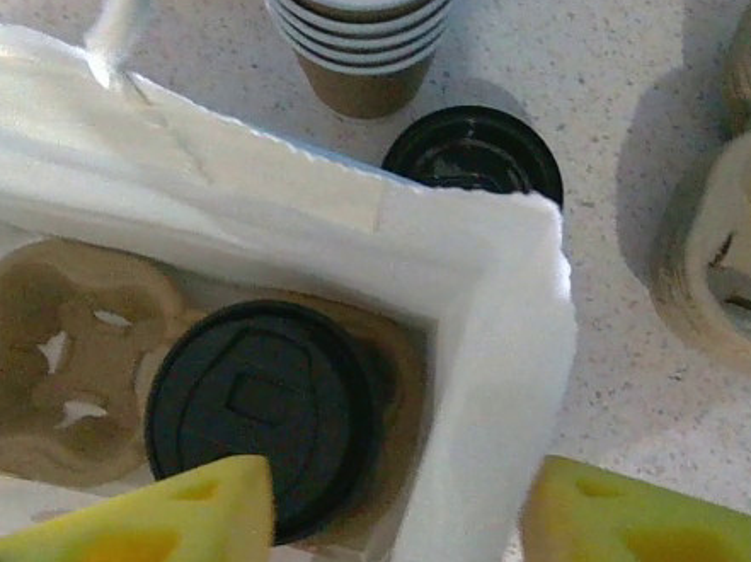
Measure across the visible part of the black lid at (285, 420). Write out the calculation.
True size ≈ 8.3 cm
Endpoints: (168, 357), (371, 467)
Size in the image = √((371 - 168)² + (467 - 357)²) = 231 px
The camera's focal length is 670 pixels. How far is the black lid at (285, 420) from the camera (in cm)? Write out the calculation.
Depth = focal length × true size / size in the image = 670 × 8.3 / 231 = 24.1 cm
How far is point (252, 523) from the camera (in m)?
0.084
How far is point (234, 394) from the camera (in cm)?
23.6
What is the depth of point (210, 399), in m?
0.235
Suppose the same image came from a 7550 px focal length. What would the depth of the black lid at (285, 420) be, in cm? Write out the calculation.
Depth = focal length × true size / size in the image = 7550 × 8.3 / 231 = 271.3 cm
